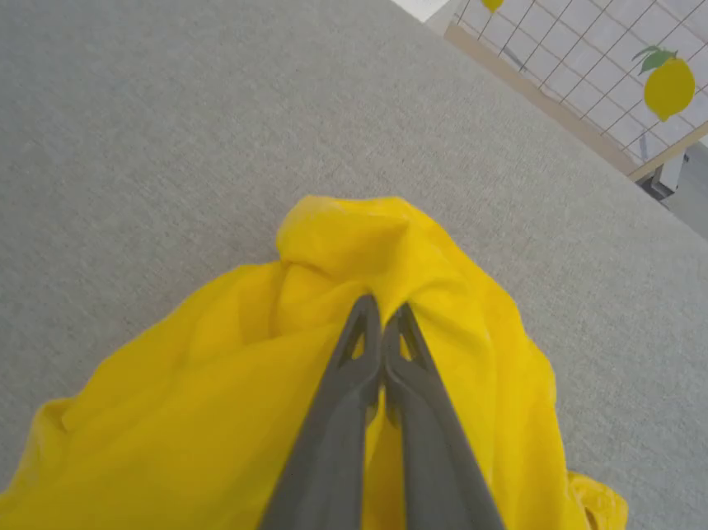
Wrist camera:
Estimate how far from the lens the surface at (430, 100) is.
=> The camera is 26.8 centimetres from the surface at (430, 100).
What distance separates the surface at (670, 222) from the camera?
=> Looks like 29.6 centimetres.
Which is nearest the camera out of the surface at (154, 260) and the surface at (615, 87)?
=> Pretty sure it's the surface at (154, 260).
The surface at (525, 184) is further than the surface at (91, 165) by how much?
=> That's about 6.8 centimetres.
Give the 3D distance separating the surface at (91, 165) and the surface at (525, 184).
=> Looks like 24.5 centimetres.
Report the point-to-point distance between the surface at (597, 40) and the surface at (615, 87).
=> Roughly 8.9 centimetres in a straight line.
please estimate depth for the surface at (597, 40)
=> About 64.5 centimetres from the camera.
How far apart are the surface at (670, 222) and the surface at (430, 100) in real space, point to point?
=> That's roughly 20.6 centimetres.
